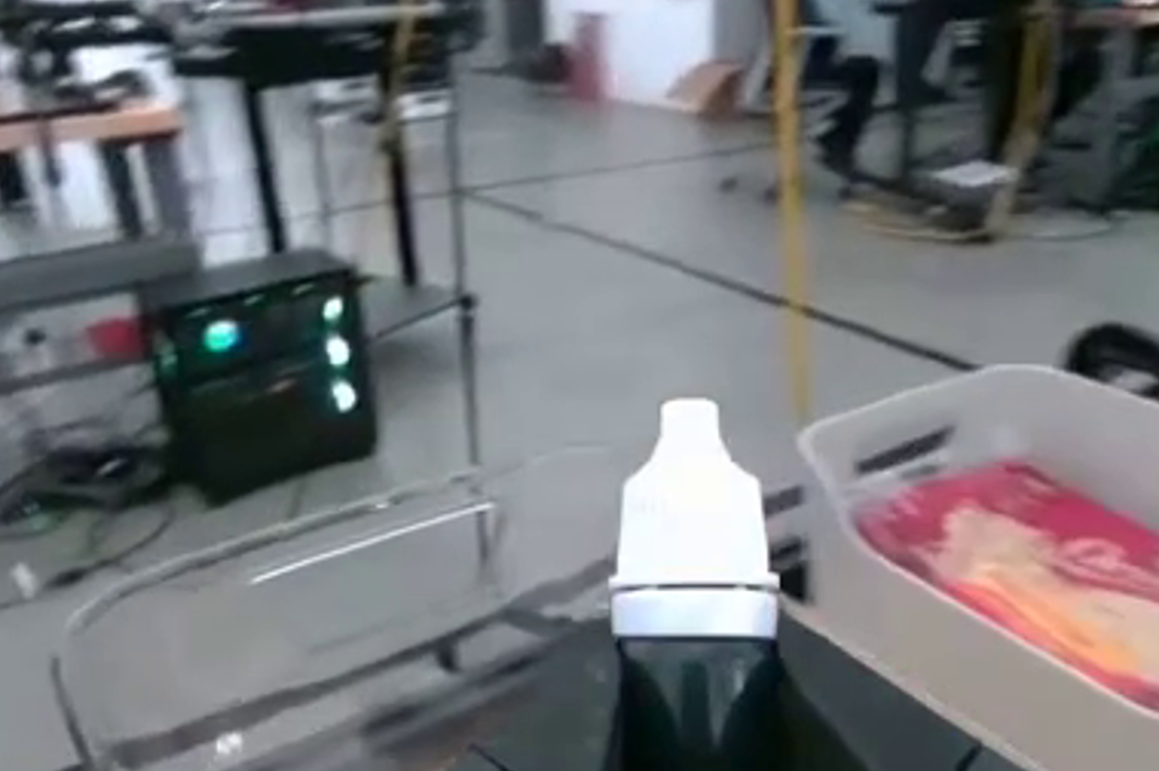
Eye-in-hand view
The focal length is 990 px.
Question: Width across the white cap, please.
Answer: roughly 1.5cm

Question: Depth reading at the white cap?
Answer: roughly 9.9cm

